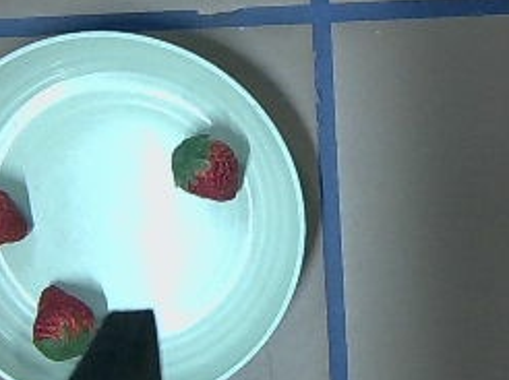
Input: Q: distance between the strawberry at [207, 170] and the plate at [75, 120]? Reply in plain English.
Output: Measured point to point, the strawberry at [207, 170] and the plate at [75, 120] are 3.2 inches apart.
Input: What width must the gripper clear to close on the strawberry at [207, 170]? Reply in plain English.
Output: The width of the strawberry at [207, 170] is 1.4 inches.
Input: camera to the strawberry at [207, 170] distance pls
Reply in plain English.
Output: The range from the camera to the strawberry at [207, 170] is 18.8 inches.
Input: Need depth of the plate from the camera. Reply in plain English.
Output: The distance from the camera to the plate is 19.8 inches.
